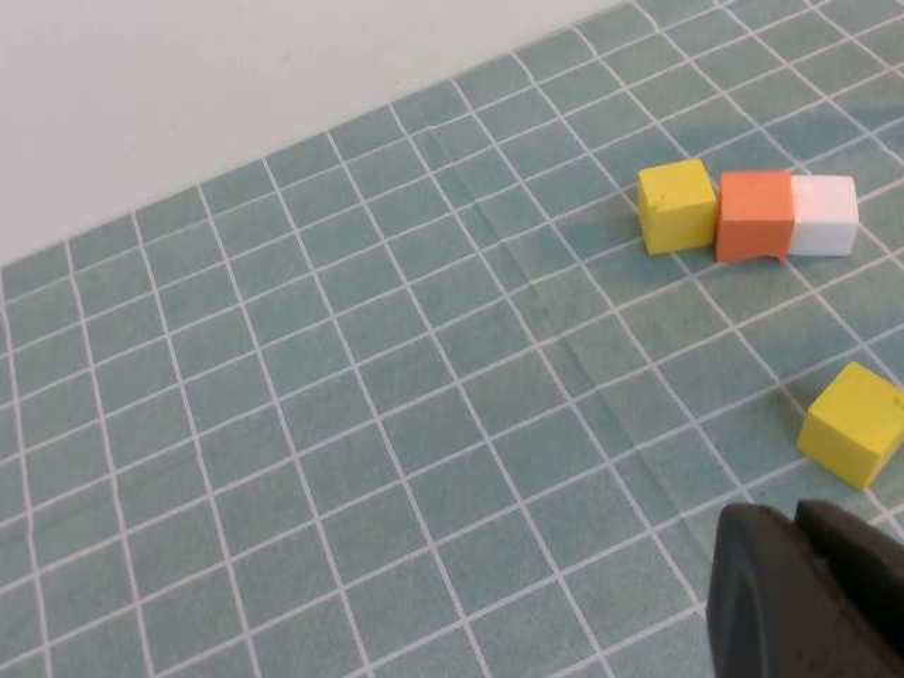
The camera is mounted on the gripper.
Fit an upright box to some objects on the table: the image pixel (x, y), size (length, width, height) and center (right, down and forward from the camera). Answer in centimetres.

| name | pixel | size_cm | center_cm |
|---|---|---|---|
| orange cube | [756, 218] | [3.9, 3.6, 4.2] | [17.0, -6.6, 49.3] |
| white cube | [827, 209] | [3.4, 3.2, 3.4] | [20.8, -6.6, 49.0] |
| yellow cube | [677, 201] | [4.0, 3.4, 4.4] | [13.0, -7.3, 50.7] |

